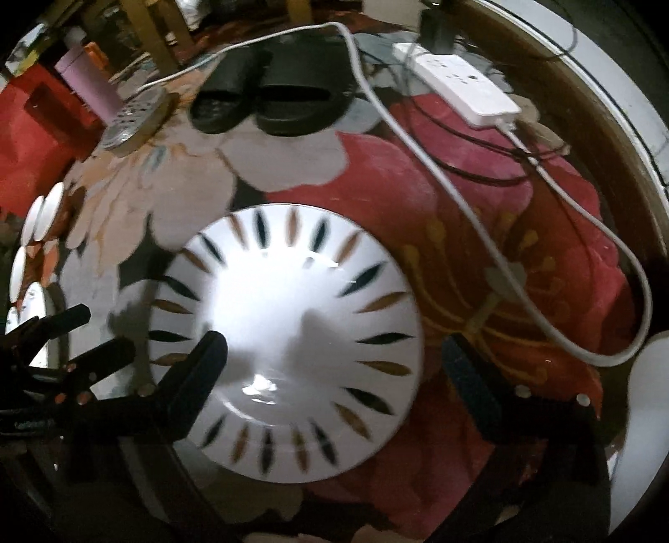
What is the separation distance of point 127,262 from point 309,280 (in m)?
0.209

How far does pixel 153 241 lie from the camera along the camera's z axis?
0.221 meters

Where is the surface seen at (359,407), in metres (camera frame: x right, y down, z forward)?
(0.019, 0.094, 0.153)

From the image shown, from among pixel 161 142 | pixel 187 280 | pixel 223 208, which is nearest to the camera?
pixel 187 280

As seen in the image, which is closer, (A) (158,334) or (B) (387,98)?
(A) (158,334)

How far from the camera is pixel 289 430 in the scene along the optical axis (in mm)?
151

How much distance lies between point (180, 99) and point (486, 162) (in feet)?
1.455

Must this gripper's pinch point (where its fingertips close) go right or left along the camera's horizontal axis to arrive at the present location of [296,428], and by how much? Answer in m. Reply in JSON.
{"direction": "left", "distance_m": 0.024}

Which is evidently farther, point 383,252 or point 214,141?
point 214,141

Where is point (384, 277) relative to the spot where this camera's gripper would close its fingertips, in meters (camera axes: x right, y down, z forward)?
(0.034, -0.029, 0.036)

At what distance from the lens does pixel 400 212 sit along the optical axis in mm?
203

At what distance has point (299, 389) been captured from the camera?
0.166 m

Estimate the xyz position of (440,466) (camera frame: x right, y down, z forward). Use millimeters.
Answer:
(85, 154, 139)

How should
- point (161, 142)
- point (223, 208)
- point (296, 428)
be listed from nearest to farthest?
point (296, 428) < point (223, 208) < point (161, 142)

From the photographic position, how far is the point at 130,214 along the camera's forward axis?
0.778 ft

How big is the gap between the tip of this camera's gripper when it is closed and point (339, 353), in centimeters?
4.8

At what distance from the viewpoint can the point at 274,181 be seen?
0.735ft

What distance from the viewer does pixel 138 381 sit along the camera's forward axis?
0.180m

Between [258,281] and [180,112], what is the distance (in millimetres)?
309

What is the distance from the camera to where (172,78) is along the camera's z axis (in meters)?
0.328

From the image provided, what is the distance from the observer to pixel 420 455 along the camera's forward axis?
5.73 inches

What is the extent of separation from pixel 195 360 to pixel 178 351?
11.7cm

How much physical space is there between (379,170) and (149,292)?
0.806 ft

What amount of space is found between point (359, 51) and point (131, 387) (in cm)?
51.5

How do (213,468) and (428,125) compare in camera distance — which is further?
(428,125)

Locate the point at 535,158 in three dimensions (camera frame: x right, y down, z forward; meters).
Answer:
(0.228, -0.119, 0.198)

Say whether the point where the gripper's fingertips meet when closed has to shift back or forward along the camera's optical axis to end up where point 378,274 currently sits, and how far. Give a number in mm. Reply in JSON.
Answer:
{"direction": "forward", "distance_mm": 38}
